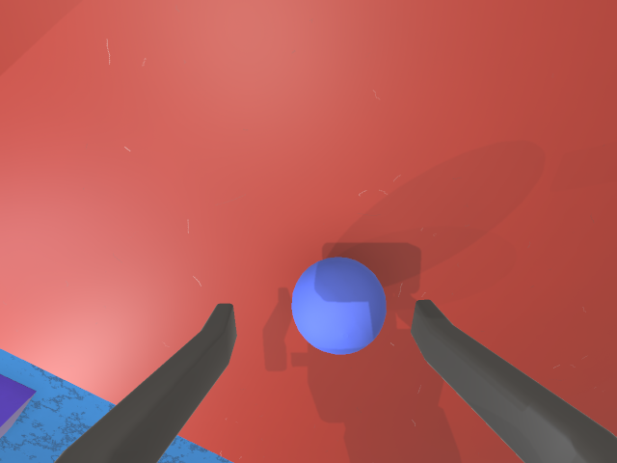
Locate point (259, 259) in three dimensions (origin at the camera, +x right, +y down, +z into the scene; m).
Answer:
(-0.039, 0.023, 0.222)

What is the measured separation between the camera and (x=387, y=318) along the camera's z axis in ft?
0.805

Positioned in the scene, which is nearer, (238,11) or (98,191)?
(238,11)

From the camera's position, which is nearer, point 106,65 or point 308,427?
point 106,65

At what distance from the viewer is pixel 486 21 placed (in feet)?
0.564

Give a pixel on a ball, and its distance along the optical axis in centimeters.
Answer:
(338,306), 16.7 centimeters

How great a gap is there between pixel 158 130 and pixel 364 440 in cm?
35.2

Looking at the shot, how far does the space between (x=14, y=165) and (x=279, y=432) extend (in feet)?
1.063

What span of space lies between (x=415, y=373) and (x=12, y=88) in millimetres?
382

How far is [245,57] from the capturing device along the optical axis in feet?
0.573

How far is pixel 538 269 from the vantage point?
0.233m

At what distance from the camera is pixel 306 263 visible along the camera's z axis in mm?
225

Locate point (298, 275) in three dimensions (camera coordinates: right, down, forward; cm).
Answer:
(-0.8, 3.6, 22.8)

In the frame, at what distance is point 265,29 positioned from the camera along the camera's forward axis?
17.0 cm

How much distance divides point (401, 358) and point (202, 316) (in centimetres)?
18.6

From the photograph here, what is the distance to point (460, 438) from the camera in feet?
0.989

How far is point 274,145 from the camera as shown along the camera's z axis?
19.3cm

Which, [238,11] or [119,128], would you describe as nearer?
[238,11]
